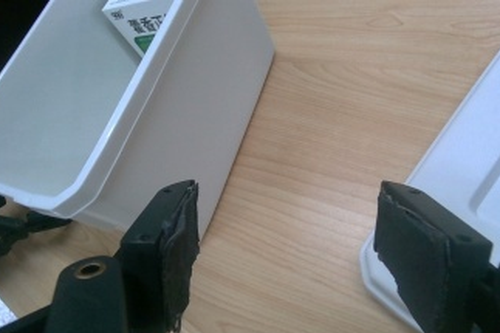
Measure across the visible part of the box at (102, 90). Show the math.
Physical size ≈ 20.5 cm
Edges: (11, 58), (240, 140)
Size in pixels = √((240 − 11)² + (140 − 58)²) = 243 px
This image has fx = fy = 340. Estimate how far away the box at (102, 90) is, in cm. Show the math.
Distance = focal length × physical size / size in pixels = 340 × 20.5 / 243 = 28.7 cm
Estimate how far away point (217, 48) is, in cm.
24.8
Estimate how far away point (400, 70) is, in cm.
26.8
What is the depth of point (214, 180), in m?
0.27
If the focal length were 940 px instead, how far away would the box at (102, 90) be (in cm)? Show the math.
Distance = focal length × physical size / size in pixels = 940 × 20.5 / 243 = 79.3 cm
